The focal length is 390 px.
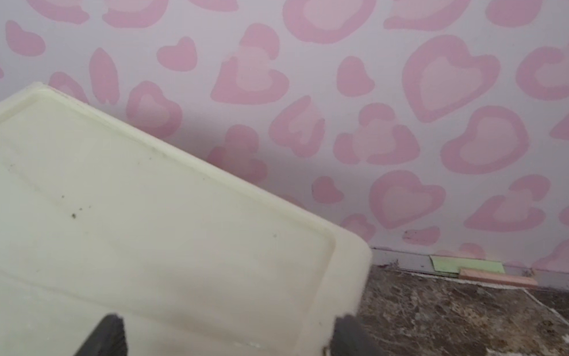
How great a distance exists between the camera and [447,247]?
1.553 ft

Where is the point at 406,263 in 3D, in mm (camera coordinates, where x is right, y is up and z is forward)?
(127, -82, 459)

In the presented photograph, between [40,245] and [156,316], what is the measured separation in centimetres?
5.1

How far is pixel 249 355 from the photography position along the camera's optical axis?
0.118 metres

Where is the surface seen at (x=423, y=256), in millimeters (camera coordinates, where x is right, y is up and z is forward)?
(148, -76, 473)

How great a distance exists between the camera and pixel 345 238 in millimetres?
154

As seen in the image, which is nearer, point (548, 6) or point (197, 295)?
point (197, 295)

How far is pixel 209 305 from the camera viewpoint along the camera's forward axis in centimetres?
12.6

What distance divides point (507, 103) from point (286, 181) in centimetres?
20.7

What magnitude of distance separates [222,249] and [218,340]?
0.098 ft

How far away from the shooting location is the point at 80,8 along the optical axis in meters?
0.297

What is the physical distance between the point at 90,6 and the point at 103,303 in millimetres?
269

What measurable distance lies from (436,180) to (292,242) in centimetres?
30.3

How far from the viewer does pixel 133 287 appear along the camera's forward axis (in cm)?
12.6

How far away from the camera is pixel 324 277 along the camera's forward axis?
0.457 ft

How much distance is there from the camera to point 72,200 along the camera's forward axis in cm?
14.5

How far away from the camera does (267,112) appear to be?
364 mm

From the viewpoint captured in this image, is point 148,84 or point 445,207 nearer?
point 148,84

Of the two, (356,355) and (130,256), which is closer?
(356,355)

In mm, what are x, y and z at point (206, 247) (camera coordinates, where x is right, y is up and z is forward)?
(-29, -22, 140)

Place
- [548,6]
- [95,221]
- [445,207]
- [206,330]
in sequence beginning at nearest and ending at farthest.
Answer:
[206,330]
[95,221]
[548,6]
[445,207]

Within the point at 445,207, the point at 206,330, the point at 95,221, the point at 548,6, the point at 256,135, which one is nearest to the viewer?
the point at 206,330

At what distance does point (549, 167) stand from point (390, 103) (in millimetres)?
164
